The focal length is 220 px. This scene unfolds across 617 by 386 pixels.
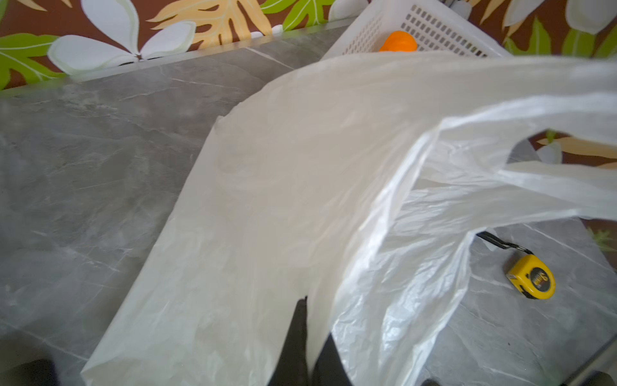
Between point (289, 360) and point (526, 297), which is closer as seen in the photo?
point (289, 360)

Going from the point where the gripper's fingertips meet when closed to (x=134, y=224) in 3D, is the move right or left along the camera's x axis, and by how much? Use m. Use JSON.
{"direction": "left", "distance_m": 0.248}

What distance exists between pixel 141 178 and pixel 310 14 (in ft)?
1.446

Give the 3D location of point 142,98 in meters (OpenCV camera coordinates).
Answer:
(-0.277, -0.146, 0.362)

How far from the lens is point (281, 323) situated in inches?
6.47

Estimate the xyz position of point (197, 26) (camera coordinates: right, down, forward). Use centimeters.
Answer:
(-19.8, -27.8, 38.8)

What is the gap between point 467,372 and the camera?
1.048 feet

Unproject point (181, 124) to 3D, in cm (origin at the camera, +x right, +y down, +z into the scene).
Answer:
(-21.0, -10.4, 36.0)

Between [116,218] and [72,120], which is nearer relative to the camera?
[116,218]

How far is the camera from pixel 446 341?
12.88 inches

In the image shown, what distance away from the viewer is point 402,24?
406 mm

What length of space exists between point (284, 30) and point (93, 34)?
32.7 centimetres

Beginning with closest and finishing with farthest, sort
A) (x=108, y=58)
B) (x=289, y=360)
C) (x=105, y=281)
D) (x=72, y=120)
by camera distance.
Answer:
(x=289, y=360), (x=105, y=281), (x=72, y=120), (x=108, y=58)

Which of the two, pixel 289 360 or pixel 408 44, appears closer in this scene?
pixel 289 360

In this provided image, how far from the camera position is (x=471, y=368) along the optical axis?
322mm

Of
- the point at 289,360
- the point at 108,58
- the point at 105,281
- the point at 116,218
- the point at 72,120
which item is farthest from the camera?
the point at 108,58

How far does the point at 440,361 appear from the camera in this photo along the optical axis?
31.8cm

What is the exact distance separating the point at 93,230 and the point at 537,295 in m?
0.673

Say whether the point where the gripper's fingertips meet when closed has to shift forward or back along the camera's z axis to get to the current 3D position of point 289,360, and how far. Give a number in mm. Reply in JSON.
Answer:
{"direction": "back", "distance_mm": 32}

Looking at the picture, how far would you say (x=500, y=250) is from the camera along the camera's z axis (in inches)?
14.98

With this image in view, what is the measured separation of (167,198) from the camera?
1.068 ft

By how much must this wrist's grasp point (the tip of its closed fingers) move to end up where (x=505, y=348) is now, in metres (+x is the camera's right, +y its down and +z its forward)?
(0.311, 0.180, 0.241)

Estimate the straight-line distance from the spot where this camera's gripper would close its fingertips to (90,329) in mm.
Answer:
345

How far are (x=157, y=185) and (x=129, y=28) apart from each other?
0.249 m

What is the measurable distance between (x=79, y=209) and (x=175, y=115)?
185 mm

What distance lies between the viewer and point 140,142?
1.121 feet

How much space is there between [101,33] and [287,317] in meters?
0.483
